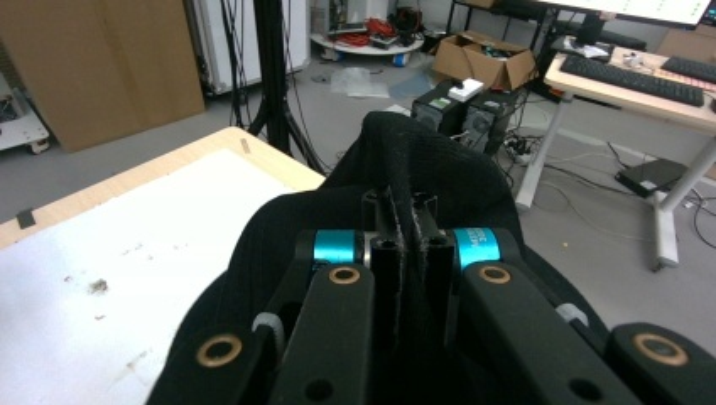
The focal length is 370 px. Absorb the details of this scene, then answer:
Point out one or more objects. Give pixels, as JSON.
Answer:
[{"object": "cloth", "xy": [406, 210]}]

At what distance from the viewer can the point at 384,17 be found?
298.8 cm

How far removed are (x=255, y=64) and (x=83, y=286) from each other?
1.924m

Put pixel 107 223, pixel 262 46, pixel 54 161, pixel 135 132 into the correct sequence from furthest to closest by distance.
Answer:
pixel 135 132 > pixel 54 161 > pixel 262 46 > pixel 107 223

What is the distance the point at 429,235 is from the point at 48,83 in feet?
7.231

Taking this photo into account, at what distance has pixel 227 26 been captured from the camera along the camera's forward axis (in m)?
1.298

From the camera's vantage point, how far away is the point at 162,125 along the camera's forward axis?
6.909ft

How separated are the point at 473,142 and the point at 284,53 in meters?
0.999

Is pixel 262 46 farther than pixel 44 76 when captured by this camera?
No

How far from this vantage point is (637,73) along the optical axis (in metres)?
1.289

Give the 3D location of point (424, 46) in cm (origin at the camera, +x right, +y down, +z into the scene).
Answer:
(58.2, -135.2, 318.2)

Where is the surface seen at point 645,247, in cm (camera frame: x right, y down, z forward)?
(125.7, 19.9, 158.8)

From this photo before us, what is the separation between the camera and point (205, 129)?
2.101m

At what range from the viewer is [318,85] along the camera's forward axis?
2632 mm

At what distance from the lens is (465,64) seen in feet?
8.407

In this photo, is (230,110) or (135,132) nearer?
(135,132)

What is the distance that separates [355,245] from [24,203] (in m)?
2.058

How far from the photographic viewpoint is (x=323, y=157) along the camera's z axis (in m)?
1.972
